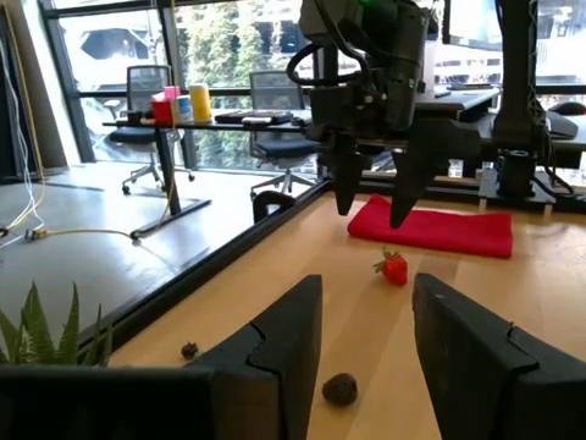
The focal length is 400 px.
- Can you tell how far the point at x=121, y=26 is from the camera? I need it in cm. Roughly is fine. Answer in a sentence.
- The point at x=121, y=26 has a depth from the camera of 387 cm.
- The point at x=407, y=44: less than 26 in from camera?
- yep
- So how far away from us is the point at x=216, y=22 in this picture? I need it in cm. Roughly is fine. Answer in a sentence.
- The point at x=216, y=22 lies at roughly 354 cm from the camera.
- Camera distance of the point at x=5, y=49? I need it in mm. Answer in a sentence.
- Measured from the camera, the point at x=5, y=49 is 3582 mm away.
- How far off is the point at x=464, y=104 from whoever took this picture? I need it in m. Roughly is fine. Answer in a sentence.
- Relative to the camera, the point at x=464, y=104 sits at a depth of 0.98 m.
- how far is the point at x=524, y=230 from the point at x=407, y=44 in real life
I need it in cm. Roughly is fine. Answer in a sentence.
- The actual distance between the point at x=407, y=44 and the point at x=524, y=230 is close to 40 cm.
